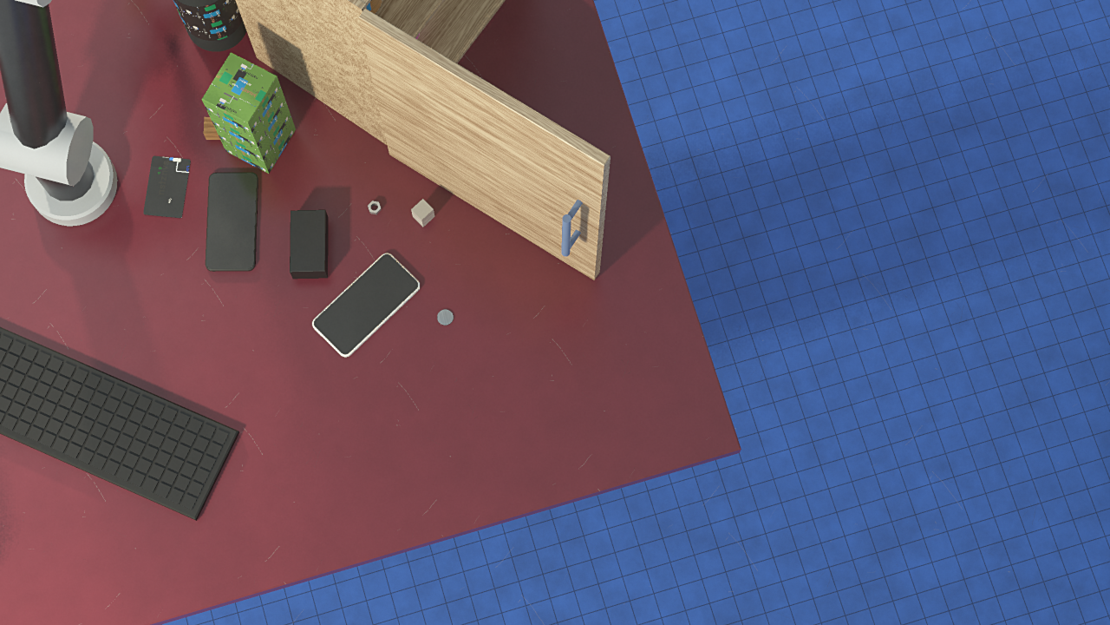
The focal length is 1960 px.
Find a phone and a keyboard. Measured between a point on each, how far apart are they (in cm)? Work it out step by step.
Phone: pixel (366, 305), depth ≈ 266.9 cm
Keyboard: pixel (109, 426), depth ≈ 261.8 cm
Offset across the image ≈ 37.4 cm
Depth offset = 266.9 - 261.8 = 5.1 cm
Straight-line distance = √(offset across the image² + depth offset²) = √(37.4² + 5.1²) = 37.7 cm
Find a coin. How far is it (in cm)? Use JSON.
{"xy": [445, 317], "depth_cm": 267.1}
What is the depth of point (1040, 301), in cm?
352.5
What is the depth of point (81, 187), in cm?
265.8
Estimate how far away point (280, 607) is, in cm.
337.8
